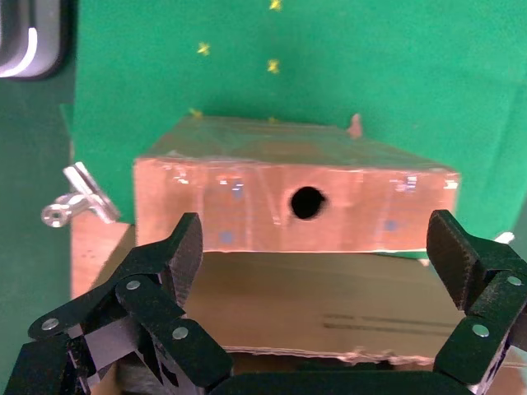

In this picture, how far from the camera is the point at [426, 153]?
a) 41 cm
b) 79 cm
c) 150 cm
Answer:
a) 41 cm
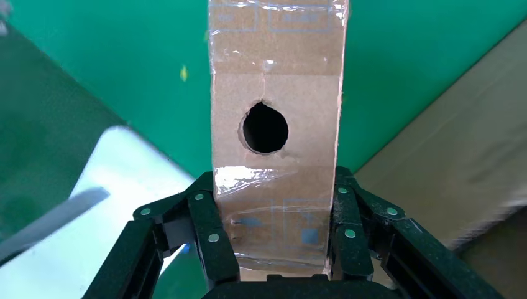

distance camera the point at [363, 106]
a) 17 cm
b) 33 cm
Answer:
b) 33 cm
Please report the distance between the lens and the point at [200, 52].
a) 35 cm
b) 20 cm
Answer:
a) 35 cm
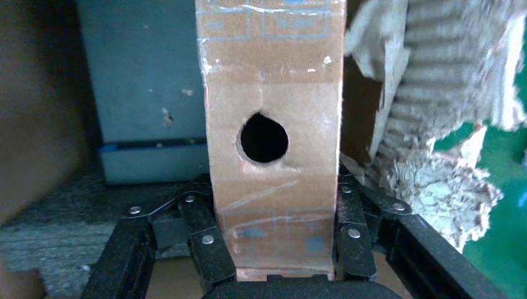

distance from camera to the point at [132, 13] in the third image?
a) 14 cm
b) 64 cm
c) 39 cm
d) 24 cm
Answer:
d) 24 cm
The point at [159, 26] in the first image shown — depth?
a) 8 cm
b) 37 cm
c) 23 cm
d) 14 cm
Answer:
b) 37 cm
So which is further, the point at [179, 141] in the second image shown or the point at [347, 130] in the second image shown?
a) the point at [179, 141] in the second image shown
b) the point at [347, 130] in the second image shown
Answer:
a) the point at [179, 141] in the second image shown
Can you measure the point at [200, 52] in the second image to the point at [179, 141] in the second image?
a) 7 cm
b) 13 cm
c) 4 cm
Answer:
b) 13 cm
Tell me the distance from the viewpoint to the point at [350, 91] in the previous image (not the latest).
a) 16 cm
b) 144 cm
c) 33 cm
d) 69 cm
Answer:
c) 33 cm
